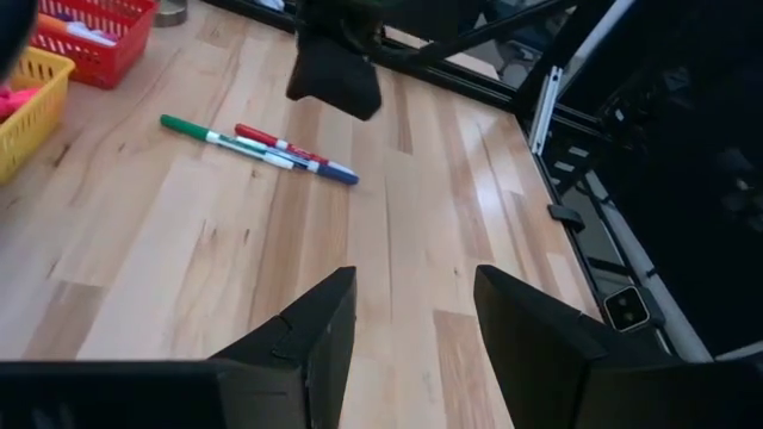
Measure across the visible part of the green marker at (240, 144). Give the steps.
Real size ≈ 13.6 cm
Edge pixels: (160, 118), (292, 162)
Size in pixels = sqrt((292 - 160)^2 + (162 - 118)^2) = 139 px
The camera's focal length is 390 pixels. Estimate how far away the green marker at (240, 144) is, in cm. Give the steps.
Depth = focal length * real size / size in pixels = 390 * 13.6 / 139 = 38.2 cm
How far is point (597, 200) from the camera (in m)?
2.422
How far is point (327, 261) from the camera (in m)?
0.360
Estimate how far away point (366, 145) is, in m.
0.494
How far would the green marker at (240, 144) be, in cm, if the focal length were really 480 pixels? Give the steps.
Depth = focal length * real size / size in pixels = 480 * 13.6 / 139 = 47.0 cm
